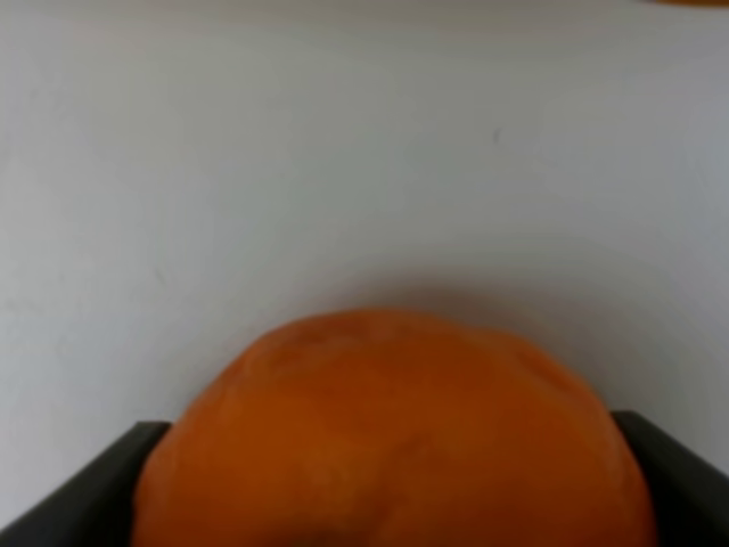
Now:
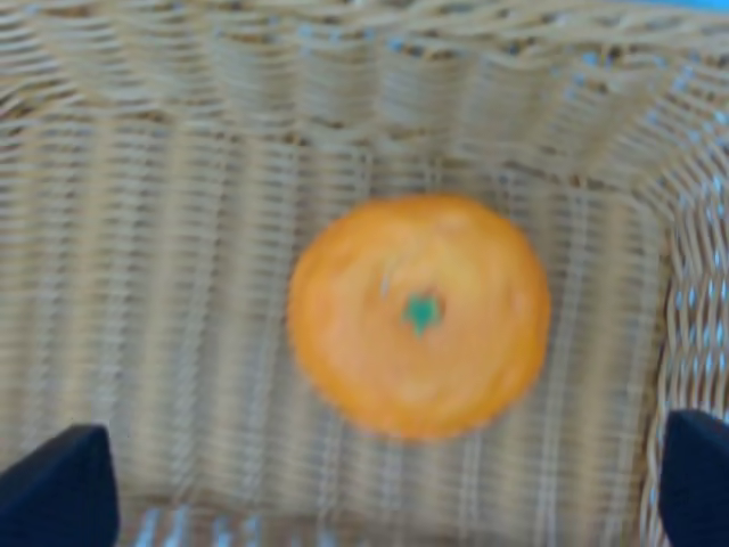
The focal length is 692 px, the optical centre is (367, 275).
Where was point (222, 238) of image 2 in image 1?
out of view
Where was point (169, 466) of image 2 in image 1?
out of view
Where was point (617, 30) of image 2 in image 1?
out of view
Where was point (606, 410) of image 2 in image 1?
out of view
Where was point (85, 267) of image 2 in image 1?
out of view
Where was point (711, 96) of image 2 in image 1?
out of view
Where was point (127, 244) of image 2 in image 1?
out of view
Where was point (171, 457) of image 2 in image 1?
out of view
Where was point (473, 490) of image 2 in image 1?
out of view
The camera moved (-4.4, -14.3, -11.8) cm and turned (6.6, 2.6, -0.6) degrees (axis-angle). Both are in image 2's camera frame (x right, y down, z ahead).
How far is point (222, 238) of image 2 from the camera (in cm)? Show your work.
Same point in image 1: out of view, so can't triangulate
Depth by eye: about 23.9 cm
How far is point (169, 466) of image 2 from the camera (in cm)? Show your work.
Same point in image 1: out of view, so can't triangulate
Depth by eye: about 23.9 cm
